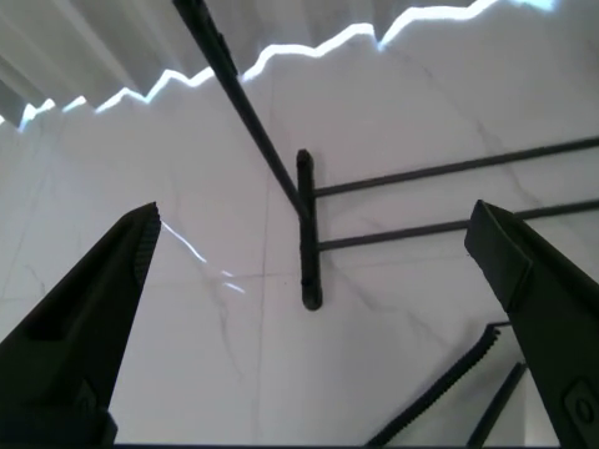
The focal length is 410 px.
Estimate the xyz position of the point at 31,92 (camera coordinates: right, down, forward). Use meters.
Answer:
(-0.937, -0.461, 1.364)

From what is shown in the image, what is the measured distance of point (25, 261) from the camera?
3.675 ft

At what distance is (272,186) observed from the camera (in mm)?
1019

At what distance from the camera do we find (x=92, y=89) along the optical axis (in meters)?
1.306

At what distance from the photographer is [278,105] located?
44.79 inches

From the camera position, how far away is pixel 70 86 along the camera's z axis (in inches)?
51.90

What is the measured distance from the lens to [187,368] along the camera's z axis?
2.835ft

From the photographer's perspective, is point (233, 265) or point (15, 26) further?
point (15, 26)

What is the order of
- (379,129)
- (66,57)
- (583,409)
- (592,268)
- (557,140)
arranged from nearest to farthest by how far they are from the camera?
(583,409) < (592,268) < (557,140) < (379,129) < (66,57)

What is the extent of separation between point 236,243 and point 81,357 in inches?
32.98

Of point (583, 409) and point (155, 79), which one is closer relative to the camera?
point (583, 409)

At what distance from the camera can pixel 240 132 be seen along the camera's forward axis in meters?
1.128

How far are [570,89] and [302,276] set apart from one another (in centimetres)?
73.4

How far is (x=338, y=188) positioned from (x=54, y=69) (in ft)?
3.298

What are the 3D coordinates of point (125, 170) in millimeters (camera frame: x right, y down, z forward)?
(-518, -161, 1179)

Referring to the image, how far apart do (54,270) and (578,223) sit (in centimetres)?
125.0

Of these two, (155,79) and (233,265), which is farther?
(155,79)

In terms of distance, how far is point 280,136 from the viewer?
3.574 feet

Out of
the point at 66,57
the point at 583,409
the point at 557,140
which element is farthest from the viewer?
the point at 66,57

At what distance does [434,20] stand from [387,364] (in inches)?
36.19

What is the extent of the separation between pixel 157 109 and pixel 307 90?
0.484m

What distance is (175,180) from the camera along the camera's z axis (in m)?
1.113

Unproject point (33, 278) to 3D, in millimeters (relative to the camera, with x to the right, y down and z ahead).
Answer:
(-743, 152, 1087)
